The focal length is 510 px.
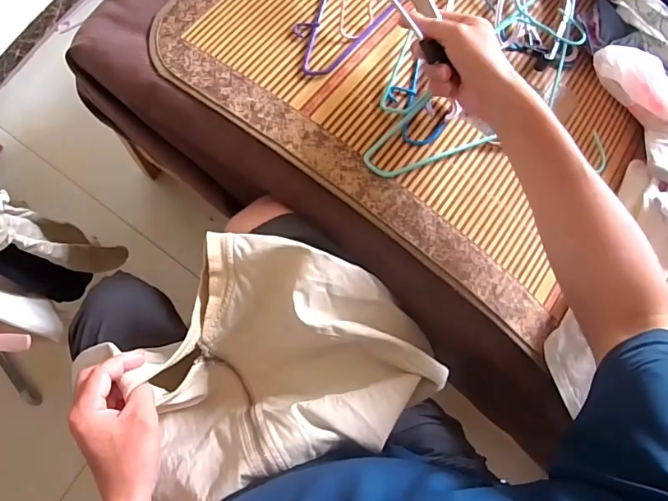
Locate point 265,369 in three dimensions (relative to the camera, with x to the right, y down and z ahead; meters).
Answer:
(-0.070, 0.124, 0.512)

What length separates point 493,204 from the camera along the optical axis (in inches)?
20.64

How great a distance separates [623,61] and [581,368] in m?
0.356

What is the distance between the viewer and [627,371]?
1.026 feet

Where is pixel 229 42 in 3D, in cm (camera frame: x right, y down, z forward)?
(-11.0, -24.3, 53.7)

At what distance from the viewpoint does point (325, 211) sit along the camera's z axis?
1.752 feet

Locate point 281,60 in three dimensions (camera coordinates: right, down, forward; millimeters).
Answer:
(-52, -216, 540)

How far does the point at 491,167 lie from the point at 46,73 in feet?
3.435

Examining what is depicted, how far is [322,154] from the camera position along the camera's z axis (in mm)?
517

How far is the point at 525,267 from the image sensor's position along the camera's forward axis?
0.511 metres

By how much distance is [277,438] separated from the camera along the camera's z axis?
16.61 inches

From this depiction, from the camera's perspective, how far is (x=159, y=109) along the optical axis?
20.62 inches

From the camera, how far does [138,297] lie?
556mm

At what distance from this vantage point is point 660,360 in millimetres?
295
